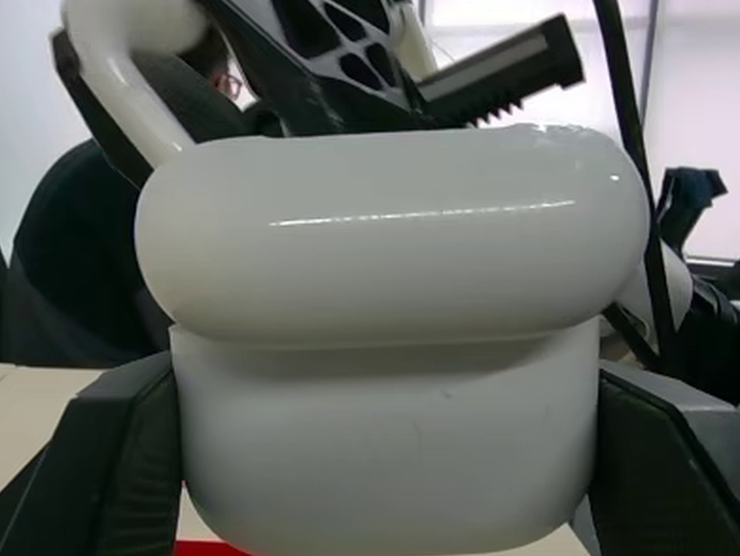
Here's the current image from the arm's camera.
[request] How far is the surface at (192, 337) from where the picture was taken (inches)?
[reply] 3.2 inches
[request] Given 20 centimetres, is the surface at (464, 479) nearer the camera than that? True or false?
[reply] true
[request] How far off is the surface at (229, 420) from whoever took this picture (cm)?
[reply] 8.2 centimetres
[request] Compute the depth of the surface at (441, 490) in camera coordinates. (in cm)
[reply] 8.3 centimetres
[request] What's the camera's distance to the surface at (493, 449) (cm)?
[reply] 8.2 centimetres
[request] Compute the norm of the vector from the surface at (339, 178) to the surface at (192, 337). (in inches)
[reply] 0.9 inches
